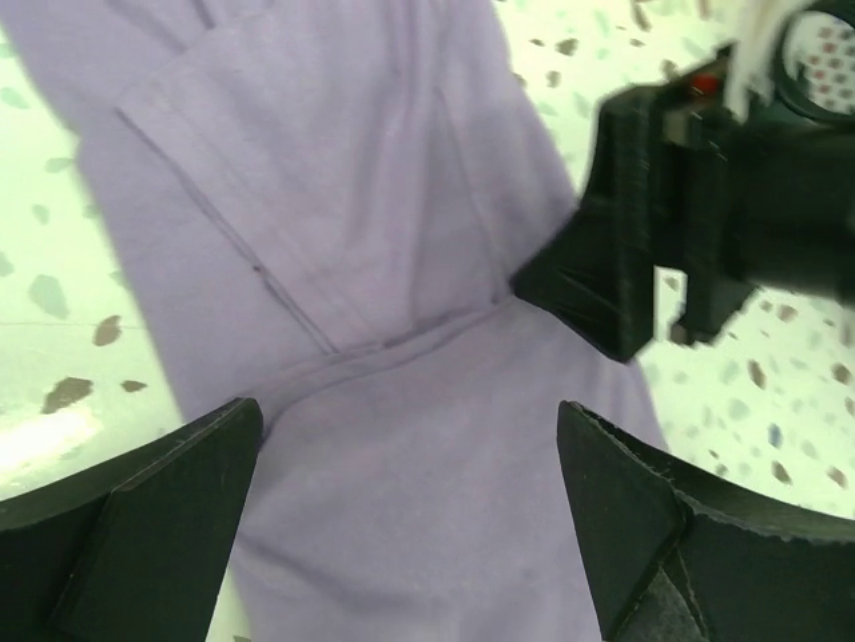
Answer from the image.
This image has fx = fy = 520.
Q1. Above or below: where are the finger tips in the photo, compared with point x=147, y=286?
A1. Below.

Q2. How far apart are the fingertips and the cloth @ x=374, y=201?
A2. 6.2 in.

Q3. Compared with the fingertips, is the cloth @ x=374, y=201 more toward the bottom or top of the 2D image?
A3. Top.

